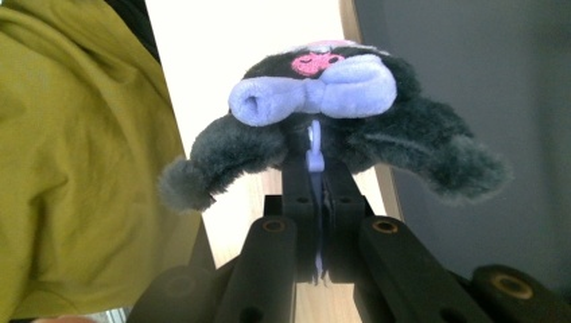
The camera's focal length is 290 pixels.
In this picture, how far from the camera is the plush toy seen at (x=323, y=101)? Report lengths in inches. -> 3.4 in
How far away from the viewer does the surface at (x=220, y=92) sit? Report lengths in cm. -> 20.6 cm
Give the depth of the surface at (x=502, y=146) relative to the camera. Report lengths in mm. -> 178 mm
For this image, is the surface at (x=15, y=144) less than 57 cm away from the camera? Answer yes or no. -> yes
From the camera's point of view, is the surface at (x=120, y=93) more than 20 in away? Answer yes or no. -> no
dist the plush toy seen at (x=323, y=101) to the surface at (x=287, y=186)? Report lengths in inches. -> 1.1 in
